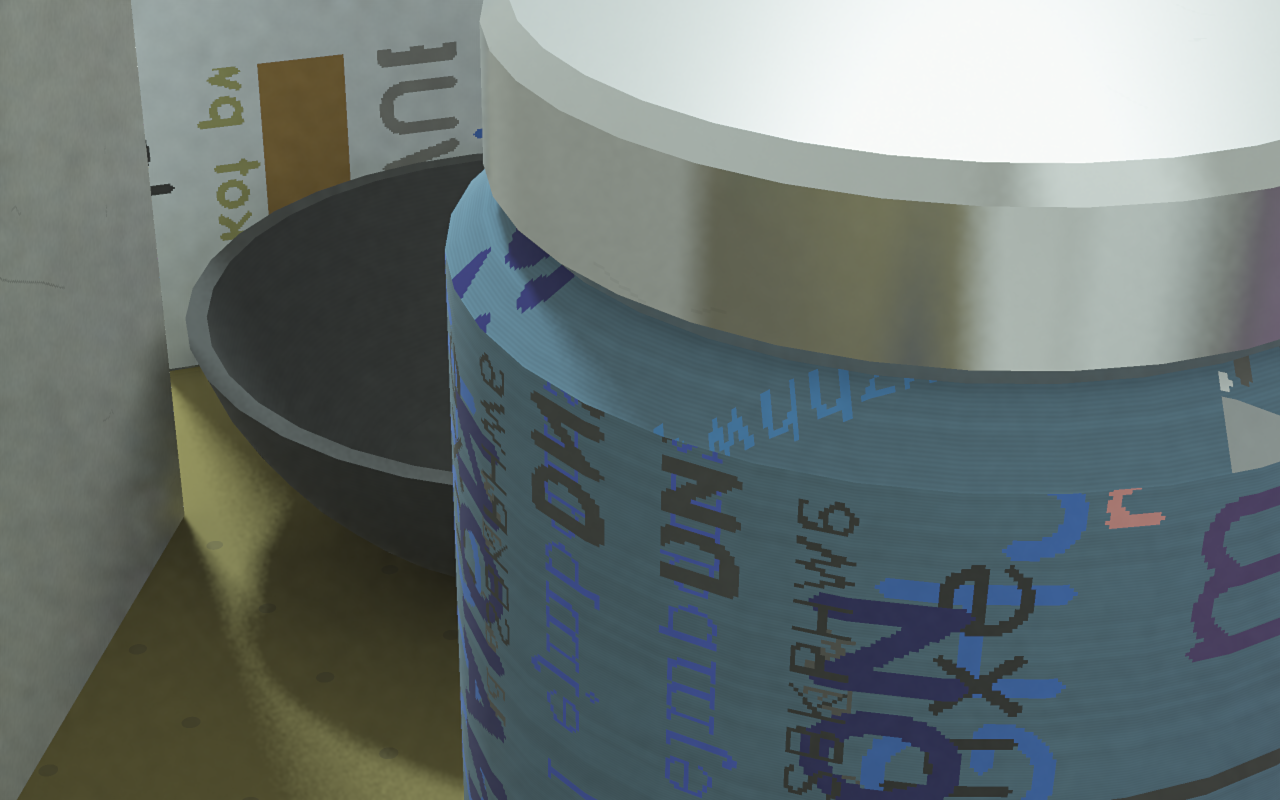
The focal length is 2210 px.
Check if the surface at (1239, 59) is closer to camera than the surface at (229, 334). True or false? True
How far off is the surface at (1100, 209) from whoever took this picture? Measure in centimeters. Answer in a sentence. From the viewpoint of this photo, the surface at (1100, 209) is 13 cm away.
Taking the surface at (897, 577) as the closer one, how much farther is the surface at (20, 73)? Measure in centimeters. Answer in a sentence. The depth of the surface at (20, 73) exceeds that of the surface at (897, 577) by 12 cm.
Give me the range from the camera to the surface at (1030, 558). Measure in centimeters. Answer in a sentence. The camera sees the surface at (1030, 558) at a depth of 14 cm.
Depth to the surface at (523, 286), please. Measure in centimeters. Answer in a sentence. The distance from the camera to the surface at (523, 286) is 16 cm.
Distance of the surface at (229, 334) relative to the surface at (1030, 558)? Measure in centimeters. Answer in a sentence. The vector from the surface at (1030, 558) to the surface at (229, 334) has a length of 20 cm.
